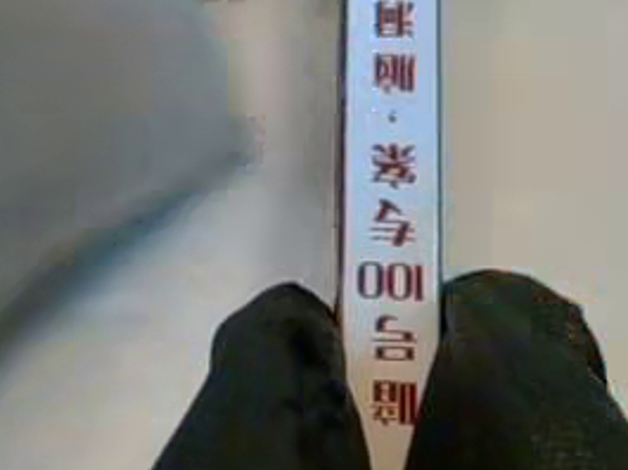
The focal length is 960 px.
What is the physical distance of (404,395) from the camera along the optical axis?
0.089 m

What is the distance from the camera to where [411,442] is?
0.086 meters

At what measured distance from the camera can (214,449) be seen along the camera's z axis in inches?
2.77

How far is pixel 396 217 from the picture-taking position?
0.097m

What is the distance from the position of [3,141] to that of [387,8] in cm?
22.4

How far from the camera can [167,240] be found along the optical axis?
410 mm

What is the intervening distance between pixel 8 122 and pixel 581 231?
0.264 metres

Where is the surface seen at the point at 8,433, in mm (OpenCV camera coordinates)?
(-103, 67, 325)

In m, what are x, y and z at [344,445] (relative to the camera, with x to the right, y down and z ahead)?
(0.002, 0.017, 0.076)

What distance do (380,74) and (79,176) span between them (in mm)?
251

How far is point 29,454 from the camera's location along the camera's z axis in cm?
31.9

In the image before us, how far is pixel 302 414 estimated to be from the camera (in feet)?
0.242

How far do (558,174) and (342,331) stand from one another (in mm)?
409

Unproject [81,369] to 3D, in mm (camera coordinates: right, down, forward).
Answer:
(-85, 49, 350)

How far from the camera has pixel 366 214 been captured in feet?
0.318

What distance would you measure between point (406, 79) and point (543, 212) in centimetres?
36.6

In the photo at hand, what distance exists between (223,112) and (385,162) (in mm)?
326

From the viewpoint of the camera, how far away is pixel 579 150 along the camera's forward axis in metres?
0.499
